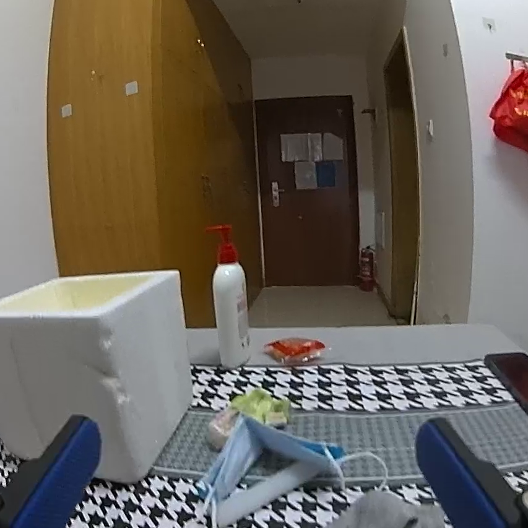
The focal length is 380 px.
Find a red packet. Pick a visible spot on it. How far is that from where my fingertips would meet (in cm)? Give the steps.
Where the fingertips would meet: at (260, 414), depth ≈ 12.9 cm
Red packet: at (296, 350), depth ≈ 52.4 cm
Ahead = object depth - fingertip depth = 52.4 - 12.9 = 39.5 cm
Right of the fingertips ≈ 5.2 cm
Down from the fingertips ≈ 2.0 cm
Straight-line distance = √(ahead² + right² + down²) = √(39.5² + 5.2² + 2.0²) = 39.9 cm
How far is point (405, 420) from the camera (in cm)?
37.4
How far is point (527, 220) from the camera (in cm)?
116.3
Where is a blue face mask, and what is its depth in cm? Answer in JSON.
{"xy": [233, 462], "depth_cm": 29.6}
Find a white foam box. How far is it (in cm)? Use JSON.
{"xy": [84, 372], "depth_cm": 27.1}
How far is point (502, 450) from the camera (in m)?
0.295
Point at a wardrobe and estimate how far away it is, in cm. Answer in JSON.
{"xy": [134, 135], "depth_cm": 143.2}
